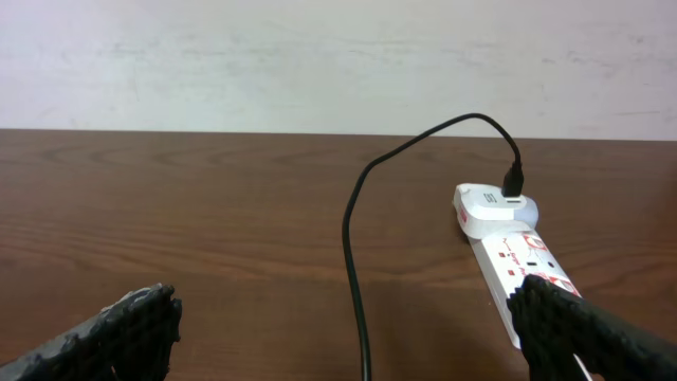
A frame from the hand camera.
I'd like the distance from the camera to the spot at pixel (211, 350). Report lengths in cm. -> 25.9
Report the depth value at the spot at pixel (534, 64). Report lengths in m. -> 0.541
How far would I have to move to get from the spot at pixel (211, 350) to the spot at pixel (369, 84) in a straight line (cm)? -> 45.4
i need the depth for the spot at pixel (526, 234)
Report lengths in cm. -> 32.6
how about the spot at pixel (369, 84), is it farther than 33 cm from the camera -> yes
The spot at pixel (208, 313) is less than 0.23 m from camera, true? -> no
